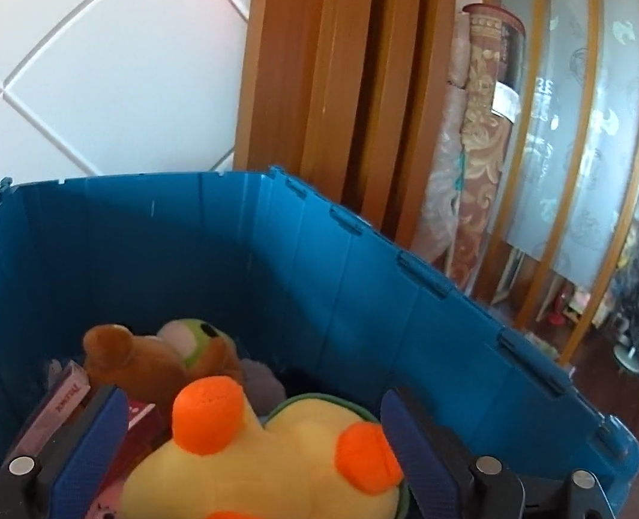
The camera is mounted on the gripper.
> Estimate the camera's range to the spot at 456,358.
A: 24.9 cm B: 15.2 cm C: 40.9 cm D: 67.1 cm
A
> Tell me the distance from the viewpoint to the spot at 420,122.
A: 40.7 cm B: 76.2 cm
B
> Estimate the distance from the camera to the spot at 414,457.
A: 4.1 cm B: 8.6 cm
B
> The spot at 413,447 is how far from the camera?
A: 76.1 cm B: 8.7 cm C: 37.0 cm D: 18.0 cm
B
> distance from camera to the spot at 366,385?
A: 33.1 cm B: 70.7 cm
A
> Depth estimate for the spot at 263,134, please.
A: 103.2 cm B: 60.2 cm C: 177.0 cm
B
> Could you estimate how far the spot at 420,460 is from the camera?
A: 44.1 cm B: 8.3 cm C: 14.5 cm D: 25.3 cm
B
